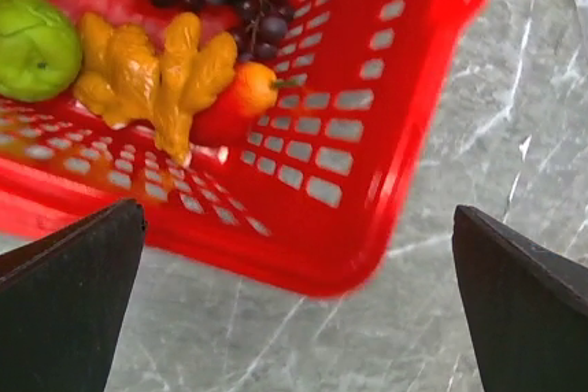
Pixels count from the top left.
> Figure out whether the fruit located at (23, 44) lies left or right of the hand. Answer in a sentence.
To bring the tool in line with the fruit located at (23, 44), nudge it left.
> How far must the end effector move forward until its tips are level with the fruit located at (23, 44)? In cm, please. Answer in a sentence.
Looking down the gripper's axis, the fingertips are behind the fruit located at (23, 44) by 16.8 cm.
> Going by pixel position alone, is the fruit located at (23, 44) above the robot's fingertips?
Yes.
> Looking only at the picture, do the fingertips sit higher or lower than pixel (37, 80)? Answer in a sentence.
The fingertips are lower in the picture.
